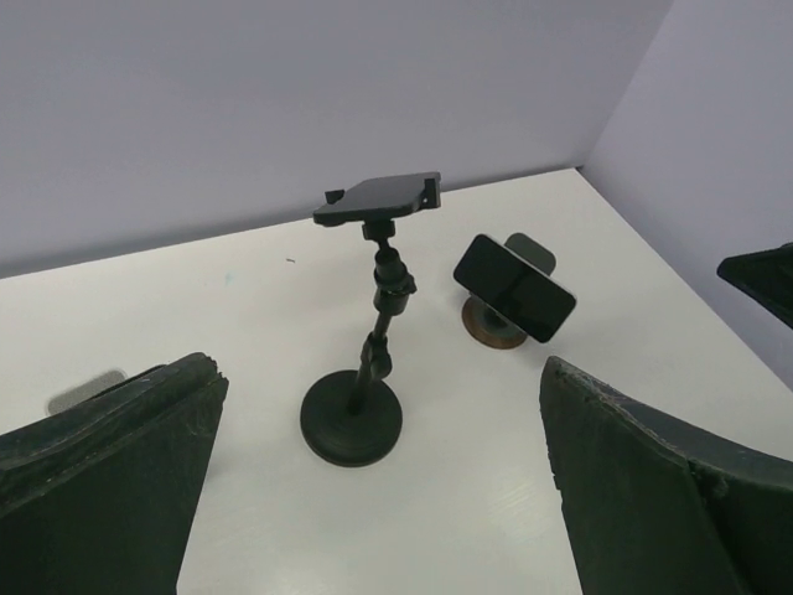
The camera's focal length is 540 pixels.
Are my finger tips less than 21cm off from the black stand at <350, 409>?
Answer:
no
